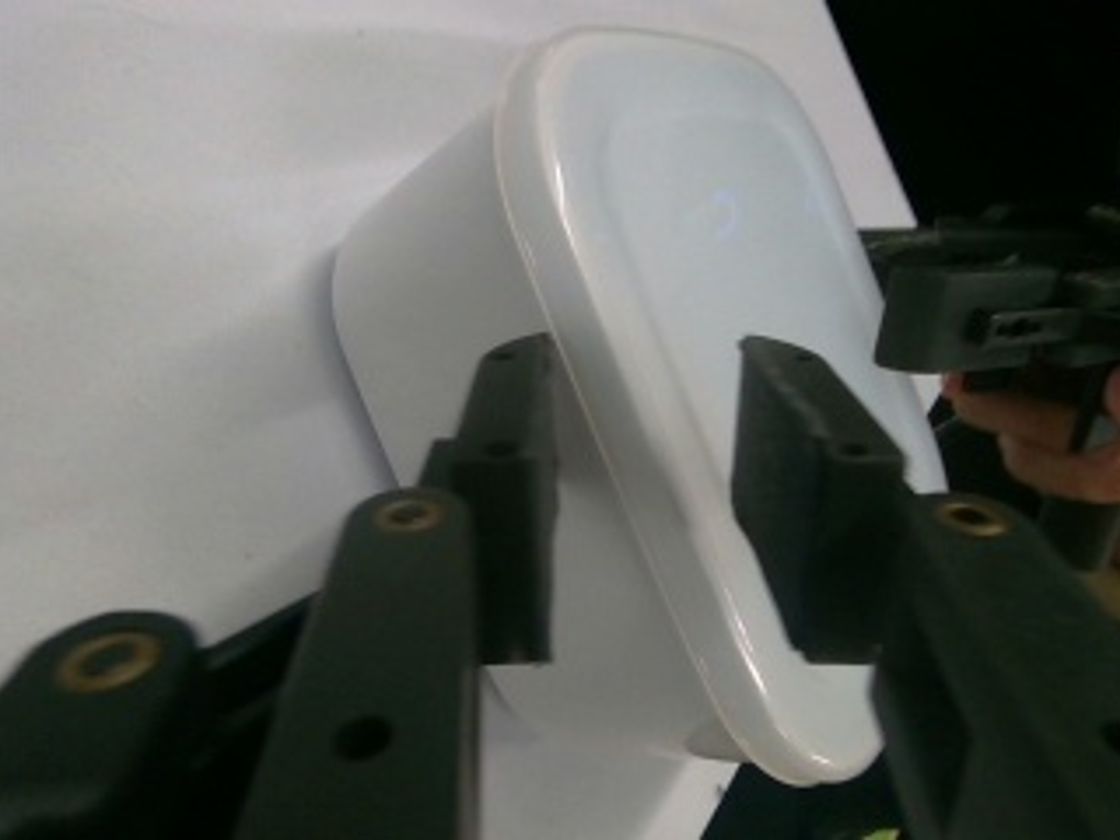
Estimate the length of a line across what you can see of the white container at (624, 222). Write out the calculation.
Actual size ≈ 10.6 cm
Edges: (513, 75), (797, 783)
Size in pixels = √((797 - 513)² + (783 - 75)²) = 763 px
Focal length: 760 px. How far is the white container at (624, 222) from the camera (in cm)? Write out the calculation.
Depth = focal length × actual size / size in pixels = 760 × 10.6 / 763 = 10.6 cm
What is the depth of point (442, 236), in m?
0.115
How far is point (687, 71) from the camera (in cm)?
13.5
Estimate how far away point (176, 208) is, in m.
0.125
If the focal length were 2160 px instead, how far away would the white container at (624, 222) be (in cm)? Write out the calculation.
Depth = focal length × actual size / size in pixels = 2160 × 10.6 / 763 = 30.0 cm
